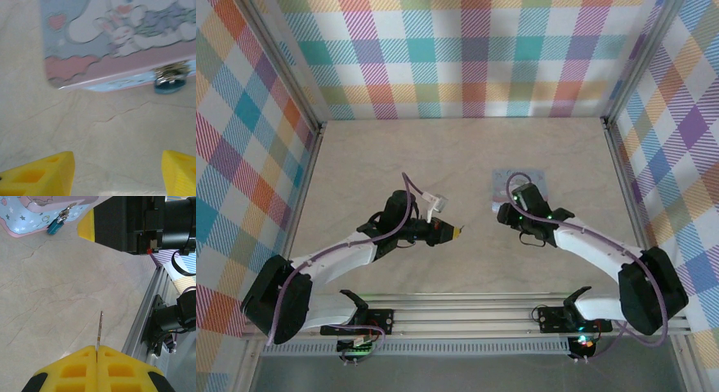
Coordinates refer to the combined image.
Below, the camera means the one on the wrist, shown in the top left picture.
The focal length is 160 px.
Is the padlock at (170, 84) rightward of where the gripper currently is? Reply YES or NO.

YES.

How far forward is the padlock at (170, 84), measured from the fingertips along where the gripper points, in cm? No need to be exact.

Roughly 6 centimetres.

